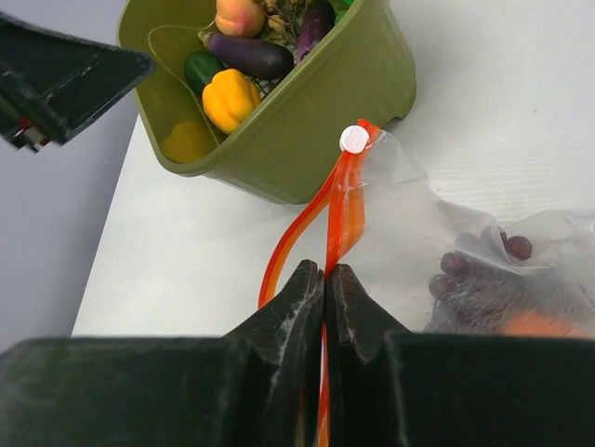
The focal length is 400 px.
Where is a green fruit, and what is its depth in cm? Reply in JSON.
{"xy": [204, 65], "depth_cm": 57.6}
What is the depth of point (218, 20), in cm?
57.9
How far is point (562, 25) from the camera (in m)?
0.396
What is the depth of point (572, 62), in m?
0.380
